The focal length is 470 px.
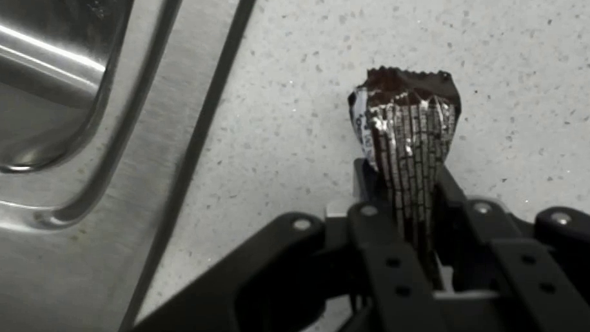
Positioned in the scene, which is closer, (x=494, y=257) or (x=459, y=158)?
(x=494, y=257)

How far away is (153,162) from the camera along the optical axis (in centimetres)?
22.4

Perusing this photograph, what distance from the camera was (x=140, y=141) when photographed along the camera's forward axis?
221 millimetres

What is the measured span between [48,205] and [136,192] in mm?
47

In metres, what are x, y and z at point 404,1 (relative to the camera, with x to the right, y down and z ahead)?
(0.047, -0.070, 0.195)

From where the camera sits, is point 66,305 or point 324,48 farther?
point 66,305

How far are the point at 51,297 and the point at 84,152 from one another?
0.080m

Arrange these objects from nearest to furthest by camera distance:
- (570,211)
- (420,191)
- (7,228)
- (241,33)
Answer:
1. (570,211)
2. (420,191)
3. (241,33)
4. (7,228)

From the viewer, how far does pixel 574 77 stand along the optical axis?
0.202 meters

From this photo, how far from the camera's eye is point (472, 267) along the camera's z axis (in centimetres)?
11.7

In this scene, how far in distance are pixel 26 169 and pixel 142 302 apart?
0.088 m

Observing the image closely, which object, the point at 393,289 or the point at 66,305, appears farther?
the point at 66,305

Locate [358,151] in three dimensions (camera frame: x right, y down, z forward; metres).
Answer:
(0.030, -0.007, 0.220)

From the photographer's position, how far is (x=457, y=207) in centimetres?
13.2

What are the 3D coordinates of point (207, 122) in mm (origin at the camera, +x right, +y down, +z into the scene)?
(-40, -20, 219)

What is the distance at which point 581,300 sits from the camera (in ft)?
0.272

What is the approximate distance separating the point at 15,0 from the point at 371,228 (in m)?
0.322

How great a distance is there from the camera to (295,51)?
0.674 ft

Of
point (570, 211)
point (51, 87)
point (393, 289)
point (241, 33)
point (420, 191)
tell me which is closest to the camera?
point (393, 289)

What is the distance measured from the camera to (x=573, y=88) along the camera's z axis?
0.204 metres

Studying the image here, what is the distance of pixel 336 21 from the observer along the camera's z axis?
200 mm

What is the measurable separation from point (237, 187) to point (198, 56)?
6.4cm

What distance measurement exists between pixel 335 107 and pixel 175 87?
72 mm
